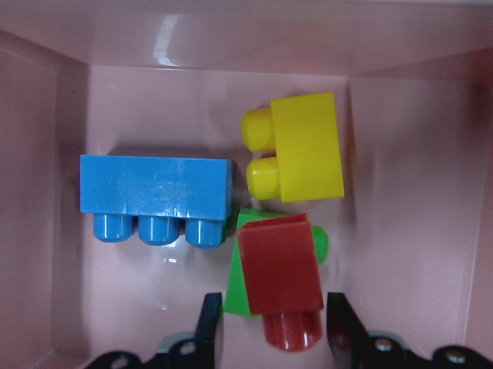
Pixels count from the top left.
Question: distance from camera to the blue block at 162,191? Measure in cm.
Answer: Maybe 22.4 centimeters.

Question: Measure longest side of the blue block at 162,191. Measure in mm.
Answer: It comes to about 96 millimeters.

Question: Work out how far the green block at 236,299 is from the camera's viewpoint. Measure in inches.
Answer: Estimated at 8.8 inches.

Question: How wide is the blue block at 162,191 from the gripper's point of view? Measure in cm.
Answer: Probably around 5.6 centimeters.

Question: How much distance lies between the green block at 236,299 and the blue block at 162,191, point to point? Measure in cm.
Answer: Roughly 8.2 centimeters in a straight line.

